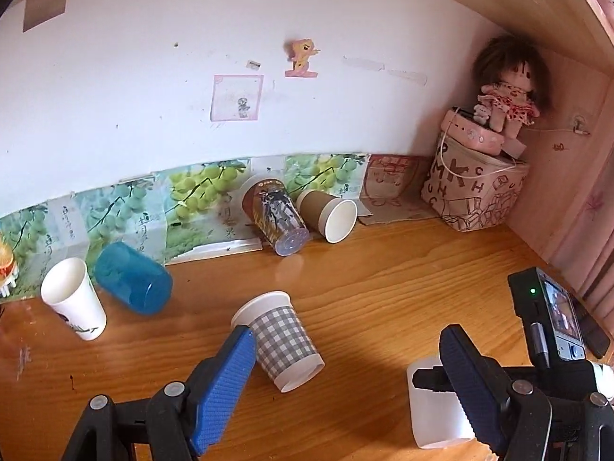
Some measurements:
Suppose the printed cup located at x=276, y=218 slid a tiny bit right within the picture. Would its on-screen distance from the blue cup located at x=132, y=277 grow?
=> Yes
In the OpenGL convention, where the camera looks down the negative z axis, which object has the more negative z value, the brown paper cup located at x=328, y=215 or the blue cup located at x=132, y=277?
=> The brown paper cup
If you listed the objects in the order a Hebrew reader scans a line, which comes last, the blue cup located at x=132, y=277 or the grey checked cup located at x=281, y=345?
=> The blue cup
